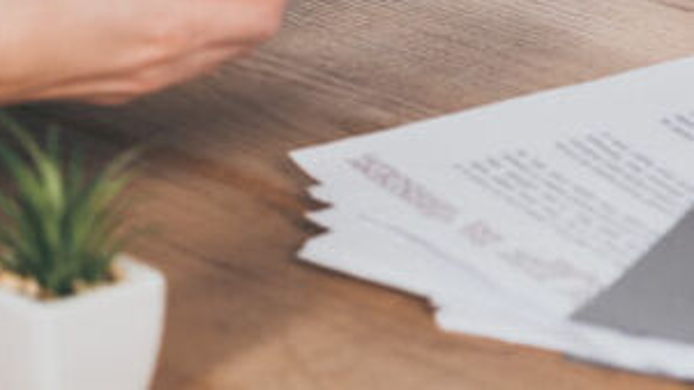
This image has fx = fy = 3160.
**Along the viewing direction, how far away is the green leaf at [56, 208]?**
Depth: 92.6 cm.

